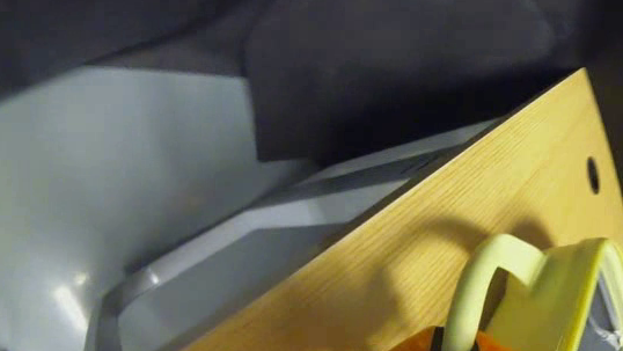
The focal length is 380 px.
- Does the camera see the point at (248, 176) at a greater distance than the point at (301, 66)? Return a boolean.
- true
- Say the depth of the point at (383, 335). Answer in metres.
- 0.166 meters
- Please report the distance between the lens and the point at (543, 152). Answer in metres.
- 0.311 meters
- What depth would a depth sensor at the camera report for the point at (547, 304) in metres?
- 0.159 meters
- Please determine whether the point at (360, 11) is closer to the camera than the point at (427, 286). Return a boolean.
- false
